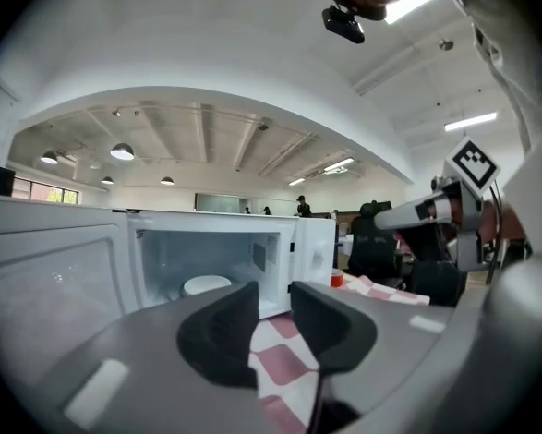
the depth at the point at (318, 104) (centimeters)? Estimated at 152.4 centimeters.
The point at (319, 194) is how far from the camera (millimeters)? Depth: 6275 millimeters.
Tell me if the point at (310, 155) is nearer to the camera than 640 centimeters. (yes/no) yes
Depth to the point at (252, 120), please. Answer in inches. About 119.9 inches from the camera.
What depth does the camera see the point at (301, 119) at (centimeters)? About 145.9 centimeters from the camera.
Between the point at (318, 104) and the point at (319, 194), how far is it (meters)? I get 5.050 meters.
